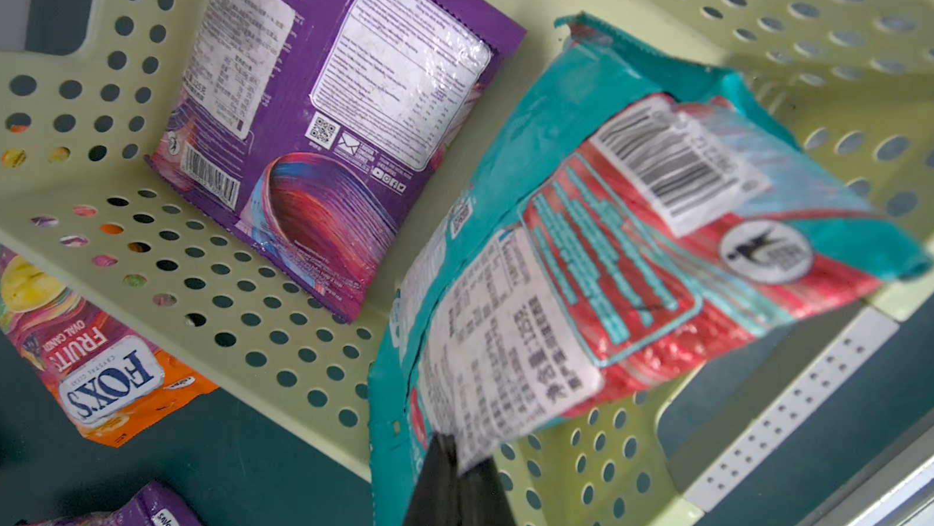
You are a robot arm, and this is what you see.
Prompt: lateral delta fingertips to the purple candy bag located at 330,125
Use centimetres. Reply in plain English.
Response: From here, 5.9 centimeters left.

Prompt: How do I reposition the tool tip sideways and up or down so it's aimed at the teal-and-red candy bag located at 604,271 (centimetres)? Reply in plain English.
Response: 2.5 centimeters right and 5.2 centimeters up.

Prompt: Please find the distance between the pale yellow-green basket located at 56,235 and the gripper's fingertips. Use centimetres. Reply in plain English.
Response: Roughly 18.5 centimeters.

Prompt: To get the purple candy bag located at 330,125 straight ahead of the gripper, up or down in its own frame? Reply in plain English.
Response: Go up.

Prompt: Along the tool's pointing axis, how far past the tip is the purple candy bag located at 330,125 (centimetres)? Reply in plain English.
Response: About 11.7 centimeters, forward only.

